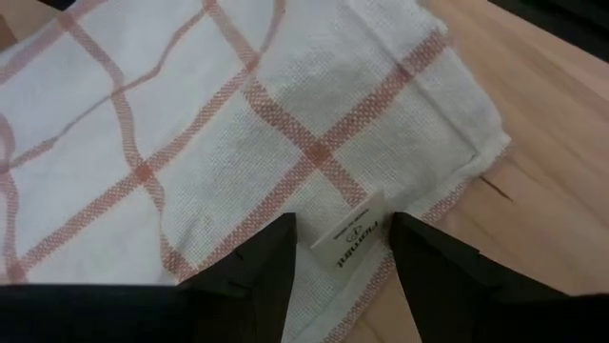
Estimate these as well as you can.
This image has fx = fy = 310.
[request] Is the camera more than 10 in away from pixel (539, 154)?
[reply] no
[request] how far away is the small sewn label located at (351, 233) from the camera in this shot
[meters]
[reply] 0.106 m
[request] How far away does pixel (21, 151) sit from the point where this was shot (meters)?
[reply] 0.158 m
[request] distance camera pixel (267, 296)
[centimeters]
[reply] 6.8 cm
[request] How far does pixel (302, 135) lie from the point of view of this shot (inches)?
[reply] 4.3 in
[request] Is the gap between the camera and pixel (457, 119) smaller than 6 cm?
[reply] no
